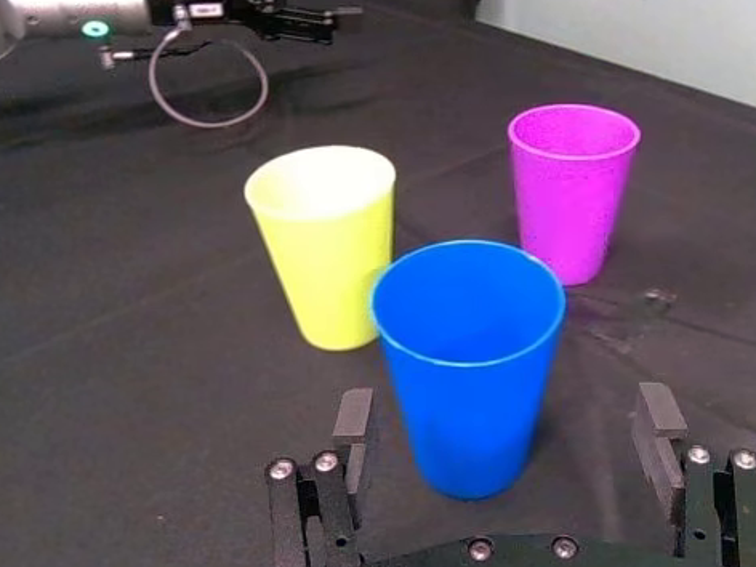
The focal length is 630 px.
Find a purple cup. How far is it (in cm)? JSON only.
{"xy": [574, 189], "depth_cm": 30.0}
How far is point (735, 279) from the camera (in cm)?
34.5
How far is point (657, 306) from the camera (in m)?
0.327
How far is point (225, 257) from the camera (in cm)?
36.9
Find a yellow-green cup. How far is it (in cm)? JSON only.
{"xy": [325, 241], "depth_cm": 25.5}
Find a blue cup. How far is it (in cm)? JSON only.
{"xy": [468, 343], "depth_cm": 25.8}
